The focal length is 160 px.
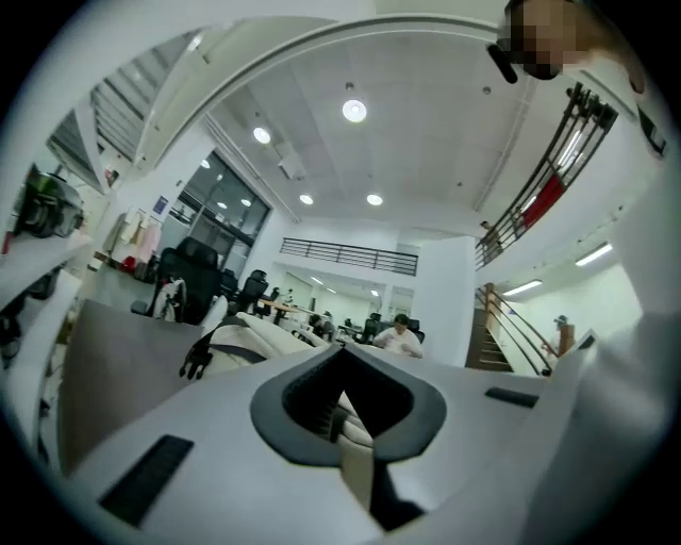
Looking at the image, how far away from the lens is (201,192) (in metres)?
3.844

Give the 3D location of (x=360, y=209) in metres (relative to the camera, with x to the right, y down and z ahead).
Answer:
(0.864, -2.571, 6.892)

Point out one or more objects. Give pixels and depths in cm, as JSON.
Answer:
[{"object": "backpack", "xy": [250, 339], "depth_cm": 18.4}]

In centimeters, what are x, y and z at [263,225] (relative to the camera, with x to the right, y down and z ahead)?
(-327.8, -176.3, 629.7)

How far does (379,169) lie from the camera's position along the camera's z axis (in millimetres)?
4957

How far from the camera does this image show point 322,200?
272.50 inches

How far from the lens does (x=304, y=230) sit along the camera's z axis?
7.342 metres

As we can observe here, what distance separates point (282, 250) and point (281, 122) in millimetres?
5076

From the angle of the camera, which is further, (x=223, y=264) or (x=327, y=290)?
(x=327, y=290)

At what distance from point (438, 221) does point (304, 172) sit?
5.541 m

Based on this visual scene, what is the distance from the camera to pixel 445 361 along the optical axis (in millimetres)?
1274

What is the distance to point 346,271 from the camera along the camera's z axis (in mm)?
6017

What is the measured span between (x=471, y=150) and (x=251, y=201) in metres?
7.834

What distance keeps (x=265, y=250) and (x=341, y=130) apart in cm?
528.2

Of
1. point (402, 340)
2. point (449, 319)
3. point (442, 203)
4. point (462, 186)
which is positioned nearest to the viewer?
point (449, 319)

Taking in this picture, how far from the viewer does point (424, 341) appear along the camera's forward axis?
2032 mm

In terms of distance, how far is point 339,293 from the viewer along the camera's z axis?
827.8 centimetres

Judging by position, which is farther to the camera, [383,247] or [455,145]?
[383,247]
